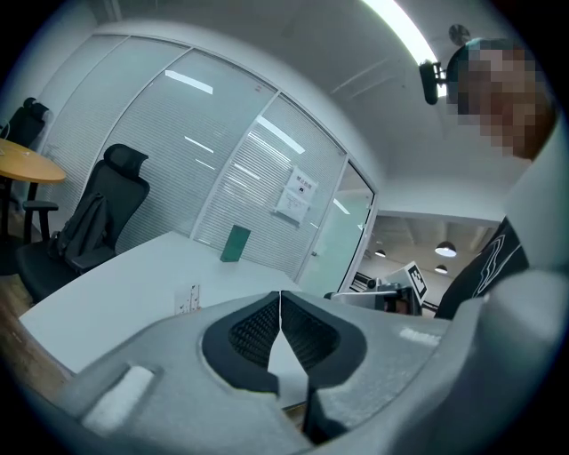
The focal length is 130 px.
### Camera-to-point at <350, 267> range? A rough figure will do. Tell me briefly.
1.9 m or so.

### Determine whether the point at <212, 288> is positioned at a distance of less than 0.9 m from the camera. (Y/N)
Y

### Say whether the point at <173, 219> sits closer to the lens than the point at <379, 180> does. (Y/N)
Y

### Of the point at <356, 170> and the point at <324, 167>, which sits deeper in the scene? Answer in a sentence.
It would be the point at <356, 170>.

